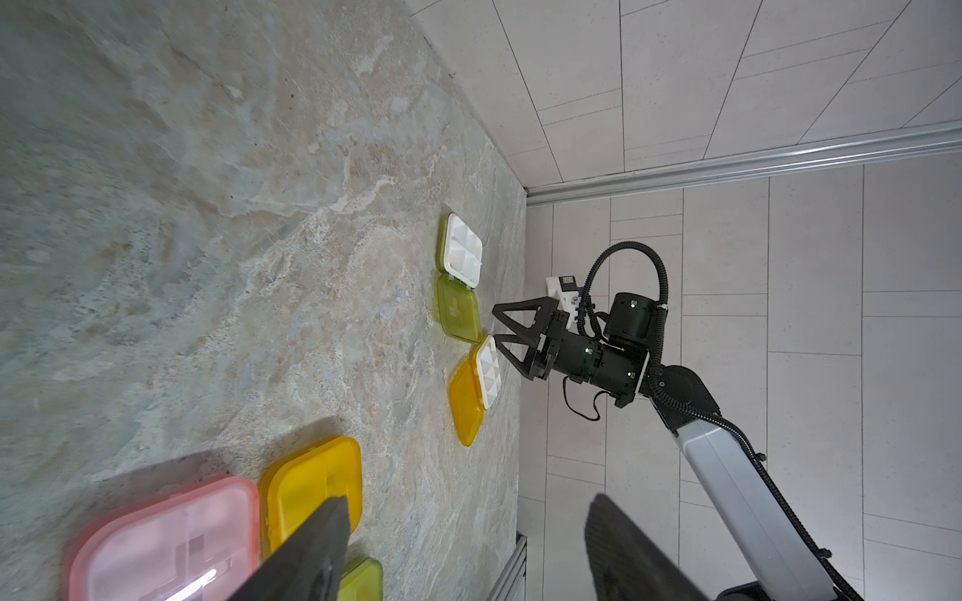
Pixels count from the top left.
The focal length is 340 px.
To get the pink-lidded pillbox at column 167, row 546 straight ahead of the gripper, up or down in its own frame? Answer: It's down.
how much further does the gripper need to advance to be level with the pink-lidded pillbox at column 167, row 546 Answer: It's 0.033 metres.
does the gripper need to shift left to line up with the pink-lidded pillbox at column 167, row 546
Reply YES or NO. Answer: YES
